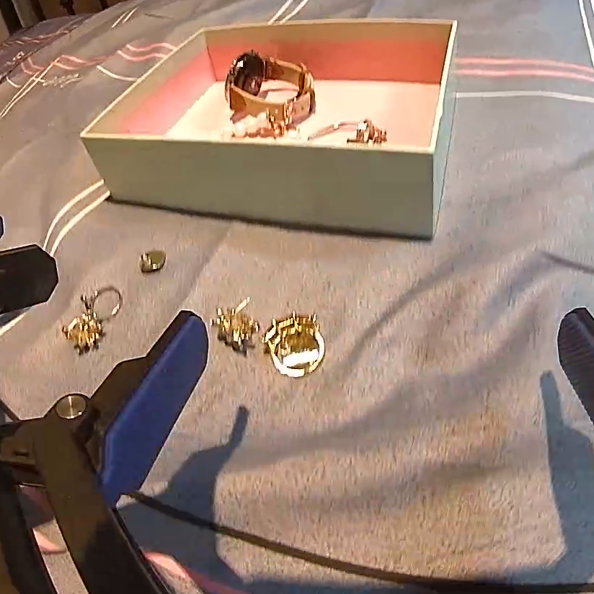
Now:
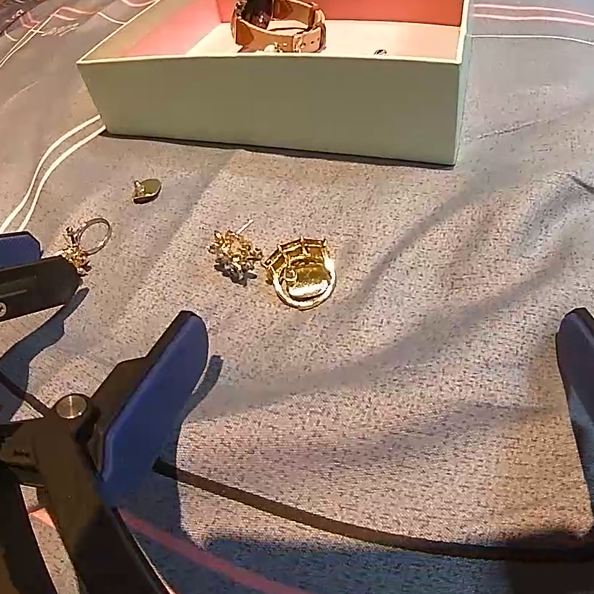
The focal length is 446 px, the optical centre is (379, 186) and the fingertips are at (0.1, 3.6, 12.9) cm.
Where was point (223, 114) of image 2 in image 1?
[221, 191]
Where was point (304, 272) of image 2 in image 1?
[296, 344]
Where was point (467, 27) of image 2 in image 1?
[447, 93]
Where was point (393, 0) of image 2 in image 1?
[380, 60]
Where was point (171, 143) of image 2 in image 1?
[172, 213]
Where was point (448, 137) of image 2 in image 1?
[426, 213]
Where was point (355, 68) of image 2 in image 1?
[339, 155]
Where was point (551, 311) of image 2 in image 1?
[512, 380]
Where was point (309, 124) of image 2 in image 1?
[299, 202]
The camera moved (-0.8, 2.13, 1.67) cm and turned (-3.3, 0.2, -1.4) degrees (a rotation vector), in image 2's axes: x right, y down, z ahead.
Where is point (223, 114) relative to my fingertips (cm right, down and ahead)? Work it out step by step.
Match in image 1: (221, 191)
Lens distortion: too large to triangulate
Depth: about 19.1 cm
Right of the camera: about -7.0 cm
Down from the camera: about -3.3 cm
From the fingertips = (right, down, depth) - fingertips = (-7.0, -3.3, 19.1) - (0.1, 3.6, 12.9) = (-7.1, -6.9, 6.2) cm
Between the fingers? no
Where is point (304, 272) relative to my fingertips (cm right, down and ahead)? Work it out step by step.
Match in image 1: (296, 344)
Lens distortion: too large to triangulate
Depth: about 14.5 cm
Right of the camera = (x - centre x) * depth / focal length = (304 - 379) * 14.5 / 446 = -2.4 cm
Down from the camera = (y - centre y) * depth / focal length = (272 - 186) * 14.5 / 446 = 2.8 cm
From the fingertips = (right, down, depth) - fingertips = (-2.4, 2.8, 14.5) - (0.1, 3.6, 12.9) = (-2.5, -0.8, 1.6) cm
Between the fingers? no
